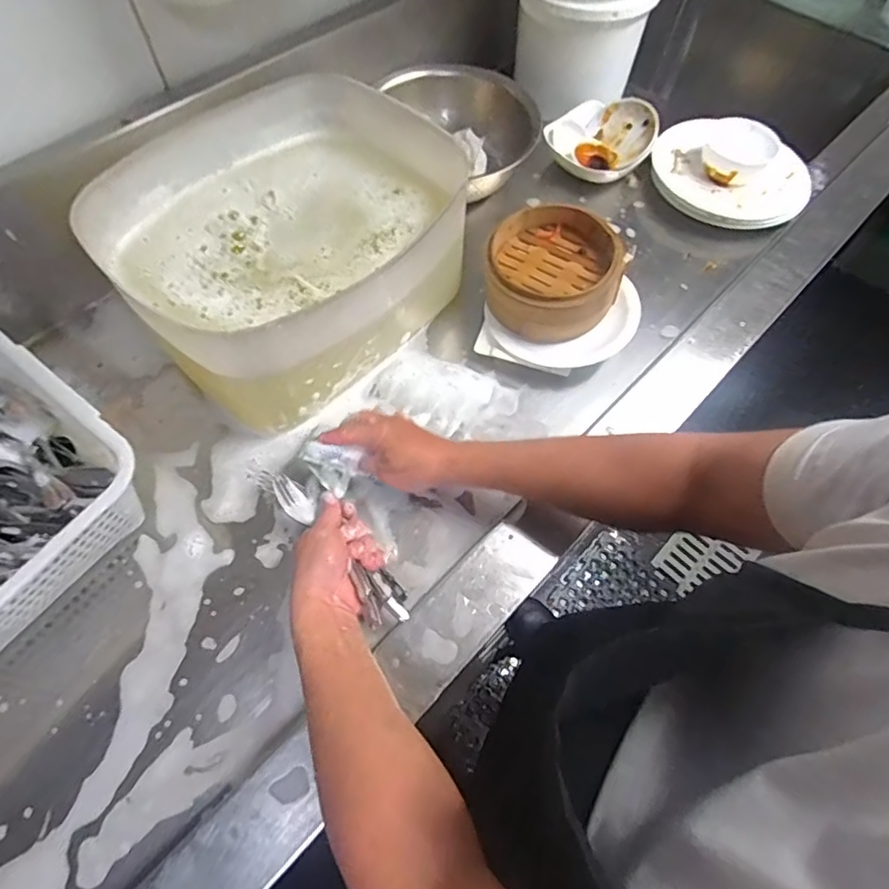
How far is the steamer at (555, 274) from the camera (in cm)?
66.5
